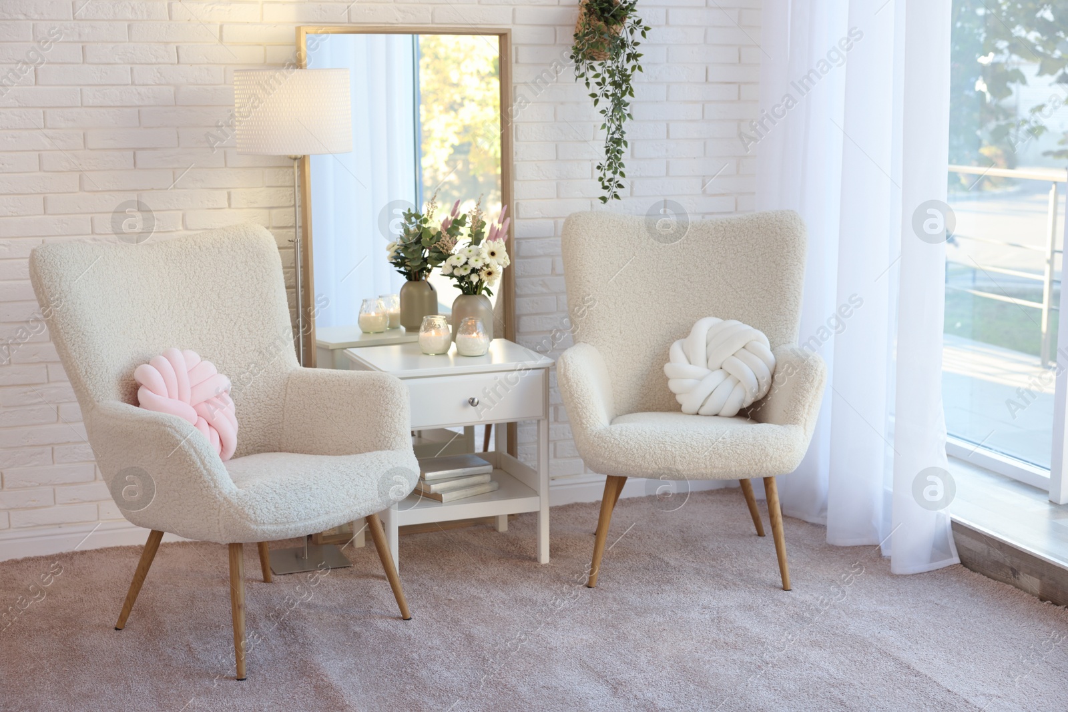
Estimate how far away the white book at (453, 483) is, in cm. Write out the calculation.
Opposite edges: (415, 488), (490, 480)
Real size: about 20.7 cm
Apparent size = sqrt((490 - 415)^2 + (488 - 480)^2) = 75 px
Focal length: about 1030 px
Depth = focal length * real size / apparent size = 1030 * 20.7 / 75 = 284.3 cm
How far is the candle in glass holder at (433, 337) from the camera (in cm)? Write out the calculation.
Opposite edges: (434, 315), (434, 354)
Real size: about 10.8 cm
Apparent size = 354 - 315 = 39 px
Depth = focal length * real size / apparent size = 1030 * 10.8 / 39 = 285.2 cm
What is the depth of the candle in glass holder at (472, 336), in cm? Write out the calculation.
Opposite edges: (472, 316), (472, 356)
Real size: about 10.8 cm
Apparent size = 356 - 316 = 40 px
Depth = focal length * real size / apparent size = 1030 * 10.8 / 40 = 278.1 cm
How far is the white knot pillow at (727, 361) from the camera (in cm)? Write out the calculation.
Opposite edges: (664, 366), (775, 366)
Real size: about 29.9 cm
Apparent size = 775 - 664 = 111 px
Depth = focal length * real size / apparent size = 1030 * 29.9 / 111 = 277.5 cm
